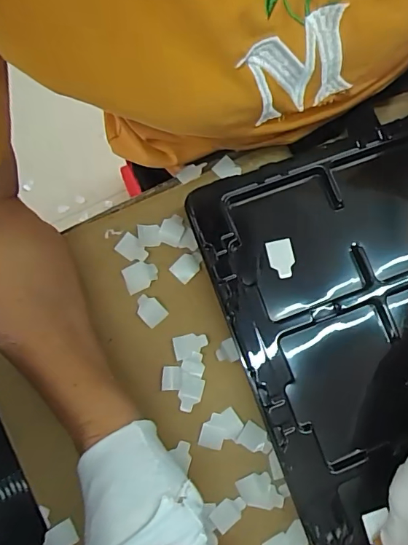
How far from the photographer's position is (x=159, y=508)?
0.793 ft

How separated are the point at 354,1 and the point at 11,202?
0.258 metres

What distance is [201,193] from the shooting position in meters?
0.323

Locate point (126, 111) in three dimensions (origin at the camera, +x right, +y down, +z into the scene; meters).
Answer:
(-0.042, -0.091, 0.262)

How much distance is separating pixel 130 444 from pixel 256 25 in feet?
0.776

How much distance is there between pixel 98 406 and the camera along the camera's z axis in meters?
0.281

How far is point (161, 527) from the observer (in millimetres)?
238

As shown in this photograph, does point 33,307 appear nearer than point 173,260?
Yes

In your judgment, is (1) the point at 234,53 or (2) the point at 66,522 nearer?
(1) the point at 234,53

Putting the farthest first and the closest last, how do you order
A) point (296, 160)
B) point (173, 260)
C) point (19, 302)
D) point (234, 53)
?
1. point (173, 260)
2. point (296, 160)
3. point (19, 302)
4. point (234, 53)

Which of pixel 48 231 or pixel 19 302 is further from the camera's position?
pixel 48 231

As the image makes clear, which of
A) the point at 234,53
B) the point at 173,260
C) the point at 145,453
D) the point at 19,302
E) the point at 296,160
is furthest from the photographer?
the point at 173,260

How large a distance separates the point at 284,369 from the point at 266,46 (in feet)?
0.645

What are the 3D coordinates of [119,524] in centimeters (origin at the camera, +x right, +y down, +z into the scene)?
(-4.3, 13.2, 24.0)

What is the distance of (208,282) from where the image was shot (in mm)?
358

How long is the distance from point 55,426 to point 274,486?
17.4 cm

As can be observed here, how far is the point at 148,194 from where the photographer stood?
37.9 cm

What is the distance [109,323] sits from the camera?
13.88 inches

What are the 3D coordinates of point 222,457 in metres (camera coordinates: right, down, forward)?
(0.015, 0.138, 0.330)

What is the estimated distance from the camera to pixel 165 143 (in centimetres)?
40.5

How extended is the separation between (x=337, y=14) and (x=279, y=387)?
0.224m

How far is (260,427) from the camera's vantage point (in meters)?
0.331

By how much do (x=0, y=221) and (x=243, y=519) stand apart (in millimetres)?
268
